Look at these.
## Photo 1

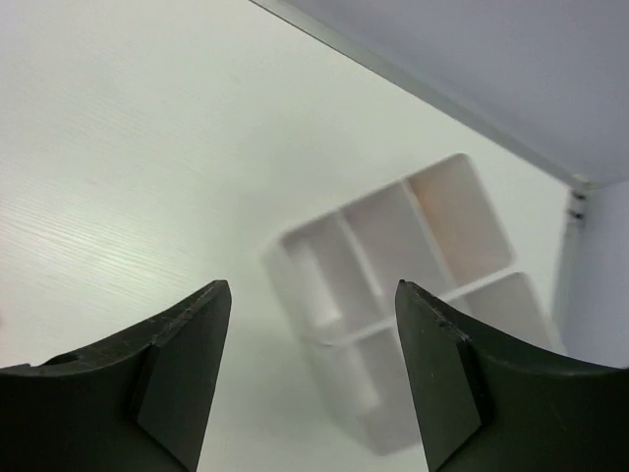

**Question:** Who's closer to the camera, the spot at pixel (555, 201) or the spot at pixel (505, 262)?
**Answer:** spot at pixel (505, 262)

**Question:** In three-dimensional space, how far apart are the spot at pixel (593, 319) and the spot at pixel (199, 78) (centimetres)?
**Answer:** 53.8

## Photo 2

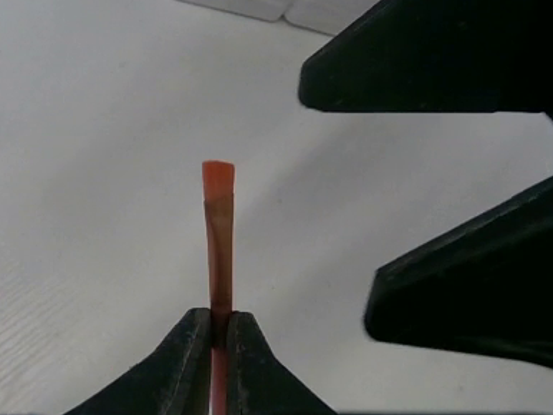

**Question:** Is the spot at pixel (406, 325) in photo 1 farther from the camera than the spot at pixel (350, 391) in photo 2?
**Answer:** no

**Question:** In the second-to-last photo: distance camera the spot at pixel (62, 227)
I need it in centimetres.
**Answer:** 31.5

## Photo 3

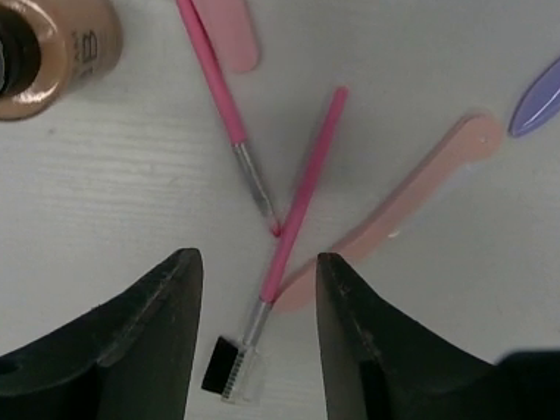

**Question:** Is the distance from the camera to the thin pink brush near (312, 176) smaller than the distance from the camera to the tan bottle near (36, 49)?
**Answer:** no

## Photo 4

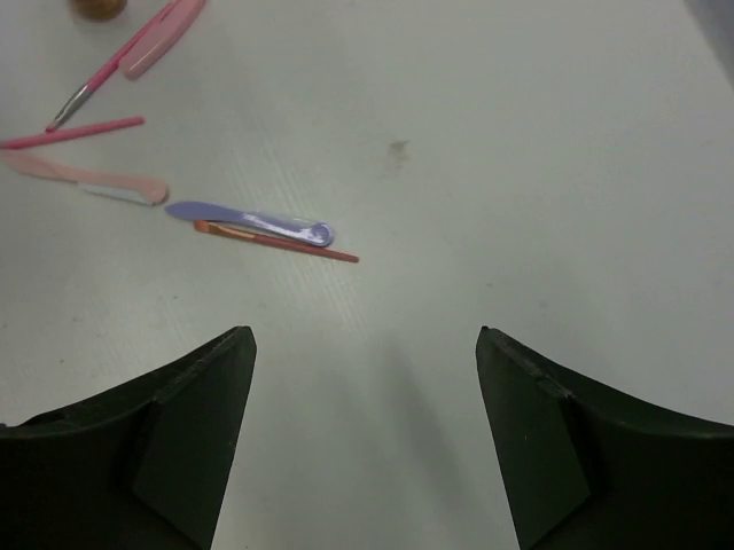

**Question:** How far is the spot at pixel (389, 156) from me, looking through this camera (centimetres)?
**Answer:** 30.1

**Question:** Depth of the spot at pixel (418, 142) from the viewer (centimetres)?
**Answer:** 30.4

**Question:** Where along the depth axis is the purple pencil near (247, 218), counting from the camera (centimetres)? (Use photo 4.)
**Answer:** 28.4

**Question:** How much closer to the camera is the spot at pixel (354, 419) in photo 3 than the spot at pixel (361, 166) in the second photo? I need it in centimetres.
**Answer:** 35.6

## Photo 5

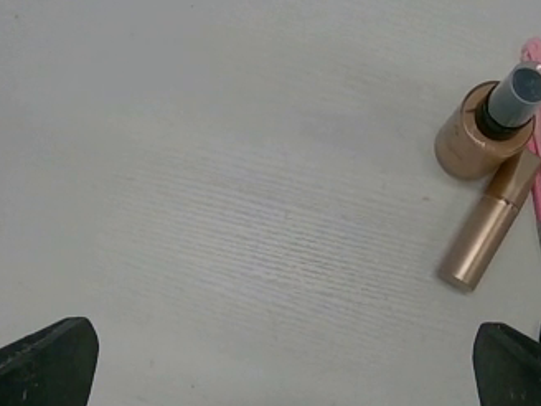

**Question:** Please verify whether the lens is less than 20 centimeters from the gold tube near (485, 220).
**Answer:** no

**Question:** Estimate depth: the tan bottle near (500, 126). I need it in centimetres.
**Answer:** 27.9

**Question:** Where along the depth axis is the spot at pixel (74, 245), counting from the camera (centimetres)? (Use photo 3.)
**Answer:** 21.3

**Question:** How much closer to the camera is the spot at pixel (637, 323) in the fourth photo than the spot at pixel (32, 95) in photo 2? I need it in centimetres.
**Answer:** 5.0

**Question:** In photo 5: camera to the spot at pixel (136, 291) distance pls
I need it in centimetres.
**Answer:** 33.4

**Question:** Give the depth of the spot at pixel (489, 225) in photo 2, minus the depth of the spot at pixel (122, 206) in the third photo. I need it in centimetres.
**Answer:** -12.3

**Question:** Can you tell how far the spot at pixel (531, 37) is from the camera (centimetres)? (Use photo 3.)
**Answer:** 18.7

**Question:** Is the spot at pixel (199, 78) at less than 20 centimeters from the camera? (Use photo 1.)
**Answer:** no

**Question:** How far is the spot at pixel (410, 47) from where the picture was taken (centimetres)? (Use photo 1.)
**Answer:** 44.4

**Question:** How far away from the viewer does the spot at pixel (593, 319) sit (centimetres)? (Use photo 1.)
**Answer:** 47.8

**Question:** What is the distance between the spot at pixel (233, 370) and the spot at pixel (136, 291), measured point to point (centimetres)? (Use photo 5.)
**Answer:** 6.5

